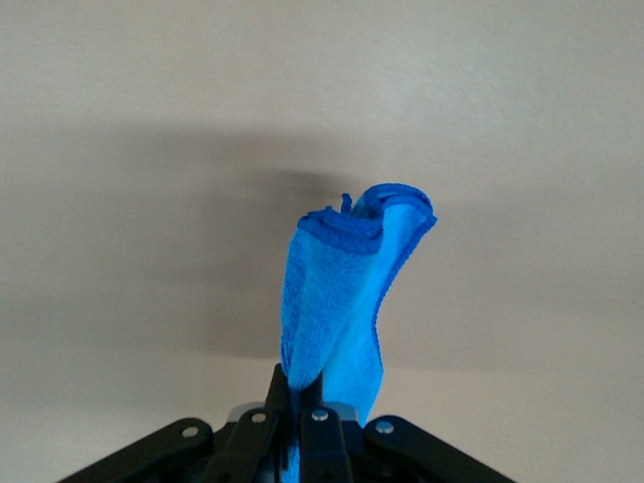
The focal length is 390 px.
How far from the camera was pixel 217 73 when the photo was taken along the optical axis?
28.6 cm

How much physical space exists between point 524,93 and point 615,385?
0.276m

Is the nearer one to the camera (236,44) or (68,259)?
(236,44)

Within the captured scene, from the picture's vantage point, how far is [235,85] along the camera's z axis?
0.945 ft

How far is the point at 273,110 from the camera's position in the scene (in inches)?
11.52

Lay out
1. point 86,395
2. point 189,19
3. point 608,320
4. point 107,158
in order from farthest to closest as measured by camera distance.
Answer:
1. point 86,395
2. point 608,320
3. point 107,158
4. point 189,19

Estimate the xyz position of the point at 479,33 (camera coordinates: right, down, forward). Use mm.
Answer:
(109, -148, 272)

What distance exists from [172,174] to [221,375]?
0.618 feet

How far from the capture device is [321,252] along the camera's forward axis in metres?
0.151

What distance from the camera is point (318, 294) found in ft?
0.492

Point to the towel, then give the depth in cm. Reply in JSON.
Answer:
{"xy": [348, 287], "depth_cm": 15.1}

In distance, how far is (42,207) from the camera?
1.051 ft

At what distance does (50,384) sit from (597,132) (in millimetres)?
524

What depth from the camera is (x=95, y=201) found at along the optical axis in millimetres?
317

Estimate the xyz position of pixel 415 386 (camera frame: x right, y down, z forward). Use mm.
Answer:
(84, 133, 359)

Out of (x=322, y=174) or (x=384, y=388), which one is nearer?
(x=322, y=174)

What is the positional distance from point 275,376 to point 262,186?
190 mm

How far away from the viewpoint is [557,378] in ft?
1.153
